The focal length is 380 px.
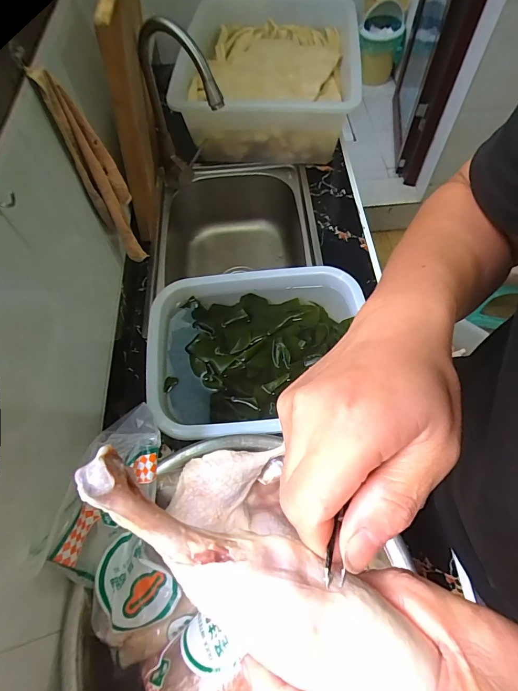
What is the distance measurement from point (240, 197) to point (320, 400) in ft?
2.94

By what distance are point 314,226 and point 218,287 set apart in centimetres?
32.1

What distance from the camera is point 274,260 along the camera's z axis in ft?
3.23

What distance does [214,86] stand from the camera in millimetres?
600

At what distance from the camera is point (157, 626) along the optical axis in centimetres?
37.3

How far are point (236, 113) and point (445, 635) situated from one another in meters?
0.85

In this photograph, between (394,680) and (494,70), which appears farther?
(494,70)

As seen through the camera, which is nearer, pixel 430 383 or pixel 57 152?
pixel 430 383

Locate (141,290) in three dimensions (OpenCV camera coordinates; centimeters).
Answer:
(-22.3, -10.5, 72.4)

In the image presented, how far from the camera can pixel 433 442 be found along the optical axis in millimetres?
157

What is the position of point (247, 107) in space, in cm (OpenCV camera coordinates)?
(-2.2, -47.2, 75.4)

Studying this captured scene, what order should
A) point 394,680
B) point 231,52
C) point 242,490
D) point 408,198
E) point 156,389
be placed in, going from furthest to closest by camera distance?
point 408,198 > point 231,52 > point 156,389 > point 242,490 > point 394,680

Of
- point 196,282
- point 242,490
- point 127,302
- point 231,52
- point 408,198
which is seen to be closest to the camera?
point 242,490

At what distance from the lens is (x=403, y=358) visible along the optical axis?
0.566 feet

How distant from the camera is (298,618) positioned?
136 mm

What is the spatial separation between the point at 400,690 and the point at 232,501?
30.9 centimetres

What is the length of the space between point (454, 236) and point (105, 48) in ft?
1.67

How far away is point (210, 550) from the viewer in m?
0.14

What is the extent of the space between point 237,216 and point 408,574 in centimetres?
95.8

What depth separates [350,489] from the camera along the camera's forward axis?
0.483ft

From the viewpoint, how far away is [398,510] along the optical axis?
14.9cm

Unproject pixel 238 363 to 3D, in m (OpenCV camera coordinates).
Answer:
(-0.029, 0.026, 0.543)

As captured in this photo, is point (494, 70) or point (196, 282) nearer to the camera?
point (196, 282)
